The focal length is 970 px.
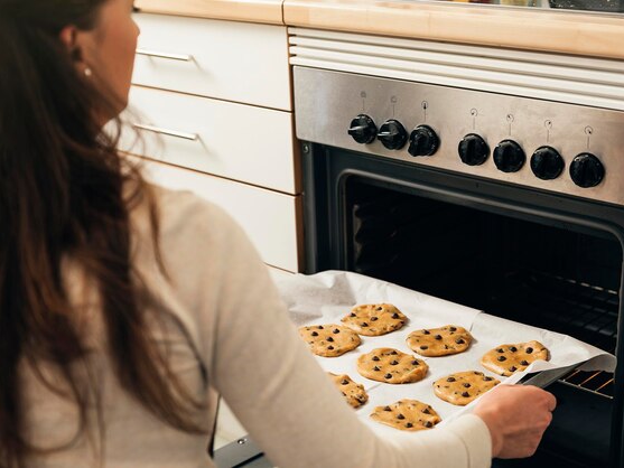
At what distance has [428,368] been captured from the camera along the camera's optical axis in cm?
152

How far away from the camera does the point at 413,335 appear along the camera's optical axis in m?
1.60

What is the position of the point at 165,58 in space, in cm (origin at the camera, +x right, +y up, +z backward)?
(-30, 36, -197)

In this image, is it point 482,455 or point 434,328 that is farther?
point 434,328

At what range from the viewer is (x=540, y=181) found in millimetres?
1422

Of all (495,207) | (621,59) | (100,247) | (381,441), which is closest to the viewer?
(100,247)

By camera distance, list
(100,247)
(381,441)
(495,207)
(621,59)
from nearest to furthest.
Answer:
(100,247) < (381,441) < (621,59) < (495,207)

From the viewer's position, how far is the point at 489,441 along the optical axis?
1002mm

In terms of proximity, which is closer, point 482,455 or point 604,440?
point 482,455

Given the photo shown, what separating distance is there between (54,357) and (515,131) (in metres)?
0.90

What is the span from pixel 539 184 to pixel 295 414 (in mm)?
756

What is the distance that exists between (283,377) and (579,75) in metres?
0.75

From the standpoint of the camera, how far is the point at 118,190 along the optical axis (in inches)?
28.8

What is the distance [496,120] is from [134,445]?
0.87 m

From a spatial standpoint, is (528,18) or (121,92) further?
(528,18)

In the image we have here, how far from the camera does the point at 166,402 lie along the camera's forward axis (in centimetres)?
75

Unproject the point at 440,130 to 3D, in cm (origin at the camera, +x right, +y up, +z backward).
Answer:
(20, 16, -153)

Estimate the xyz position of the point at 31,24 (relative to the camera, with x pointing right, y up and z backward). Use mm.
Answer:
(-199, 149, -689)

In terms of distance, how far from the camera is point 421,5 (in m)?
1.53

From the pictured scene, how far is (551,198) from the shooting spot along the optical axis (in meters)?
1.45

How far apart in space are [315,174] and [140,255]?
3.56ft

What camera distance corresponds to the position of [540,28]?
1.33 m

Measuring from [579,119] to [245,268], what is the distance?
2.48 ft
